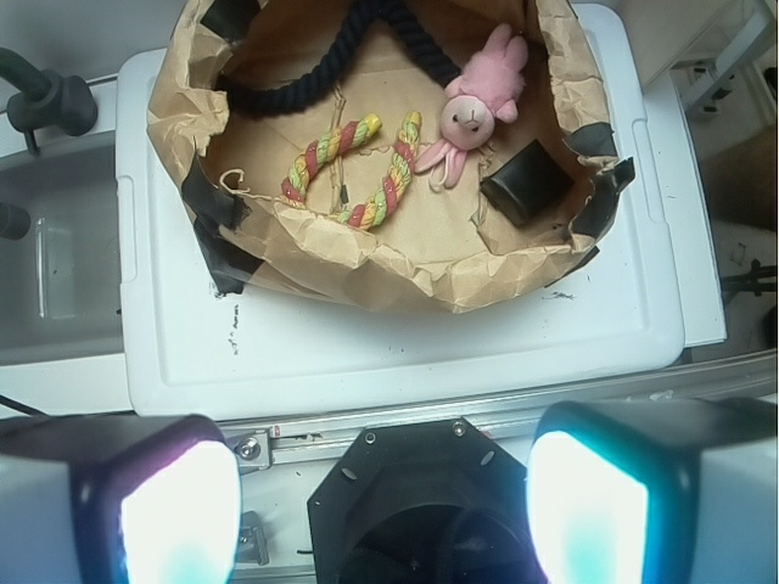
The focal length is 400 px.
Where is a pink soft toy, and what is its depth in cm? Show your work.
Pixel: (482, 96)
Edge pixels: (424, 171), (526, 49)
Apparent span = √((526 − 424)² + (171 − 49)²) = 159 px
True span ≈ 10.3 cm
Depth = focal length × true span / apparent span = 400 × 10.3 / 159 = 25.9 cm
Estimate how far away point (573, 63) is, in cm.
20.0
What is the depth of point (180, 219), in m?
0.304
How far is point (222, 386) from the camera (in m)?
0.293
